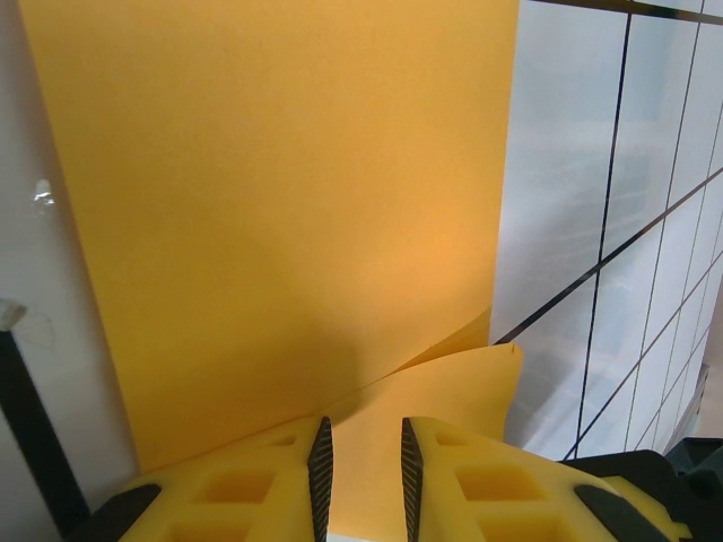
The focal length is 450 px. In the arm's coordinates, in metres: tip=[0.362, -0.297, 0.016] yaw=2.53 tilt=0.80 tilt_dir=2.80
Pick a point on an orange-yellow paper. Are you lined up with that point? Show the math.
Orange-yellow paper: pixel (285, 164)
Spot straight below the gripper: (341, 421)
Error right in the picture ~ -0.013 m
Error up in the picture ~ 0.055 m
Picture right, in the arm's axes = (cos(yaw), sin(yaw)) = (cos(2.53), sin(2.53)) = (-0.819, 0.574)
Picture up, in the arm's axes = (-sin(yaw), cos(yaw)) = (-0.574, -0.819)
Move = error right * picture right + error up * picture up = -0.013 * (-0.819, 0.574) + 0.055 * (-0.574, -0.819) = (-0.021, -0.053) m
Goal = tip + move = (0.362, -0.297) + (-0.021, -0.053) = (0.341, -0.350) m
Distance to move = sqrt((-0.021)**2 + (-0.053)**2) = 0.057 m
Lined up (within 0.02 m)? 0.057 >= 0.02, so no
